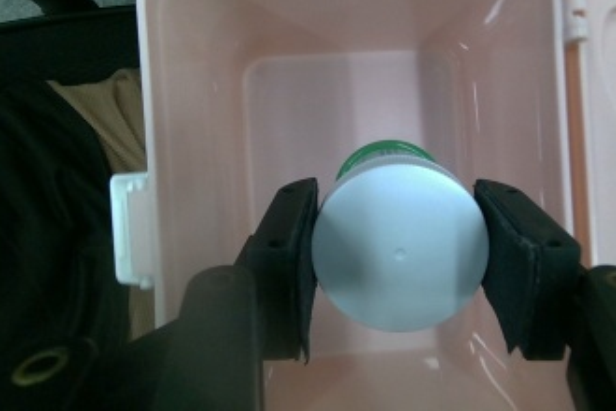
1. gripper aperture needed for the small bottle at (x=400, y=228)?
Looks like 0.040 m.
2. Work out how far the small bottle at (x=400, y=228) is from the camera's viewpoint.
That's 0.088 m.
